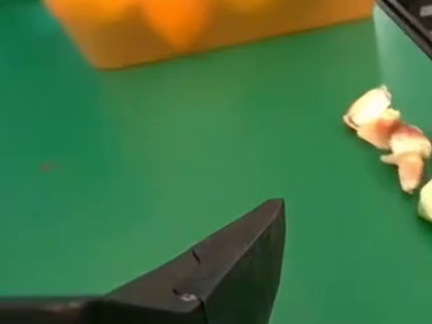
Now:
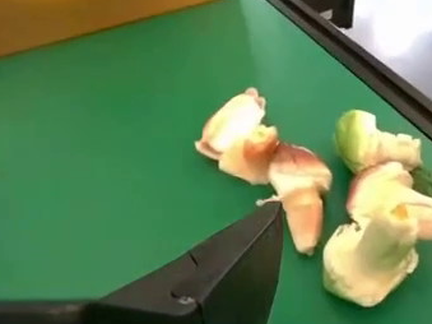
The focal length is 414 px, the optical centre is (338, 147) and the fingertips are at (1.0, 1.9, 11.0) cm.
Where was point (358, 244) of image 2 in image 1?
out of view
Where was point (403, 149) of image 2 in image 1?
out of view
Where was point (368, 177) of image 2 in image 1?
out of view
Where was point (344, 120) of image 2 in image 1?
out of view
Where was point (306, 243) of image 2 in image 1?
[410, 185]
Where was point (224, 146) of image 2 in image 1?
[361, 121]
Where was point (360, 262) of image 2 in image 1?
out of view
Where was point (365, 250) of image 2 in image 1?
out of view
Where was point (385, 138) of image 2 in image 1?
out of view
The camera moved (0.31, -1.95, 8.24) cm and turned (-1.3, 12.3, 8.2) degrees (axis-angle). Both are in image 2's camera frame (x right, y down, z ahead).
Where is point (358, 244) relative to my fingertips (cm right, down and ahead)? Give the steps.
In image 1: out of view, so can't triangulate
Depth by eye ~ 13.2 cm
Right of the camera = (x - centre x) * depth / focal length = (358 - 338) * 13.2 / 414 = 0.6 cm
Down from the camera = (y - centre y) * depth / focal length = (244 - 147) * 13.2 / 414 = 3.1 cm
Offset = (right, down, depth) - fingertips = (0.6, 3.1, 13.2) - (1.0, 1.9, 11.0) = (-0.4, 1.2, 2.2) cm
Would the fingertips close on that exact spot? no
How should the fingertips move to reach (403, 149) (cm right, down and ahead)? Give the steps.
In image 1: out of view, so can't triangulate
Depth by eye ~ 16.9 cm
Right of the camera = (x - centre x) * depth / focal length = (403 - 338) * 16.9 / 414 = 2.7 cm
Down from the camera = (y - centre y) * depth / focal length = (149 - 147) * 16.9 / 414 = 0.1 cm
Offset = (right, down, depth) - fingertips = (2.7, 0.1, 16.9) - (1.0, 1.9, 11.0) = (1.7, -1.8, 5.9) cm
Would the fingertips close on that exact spot? no
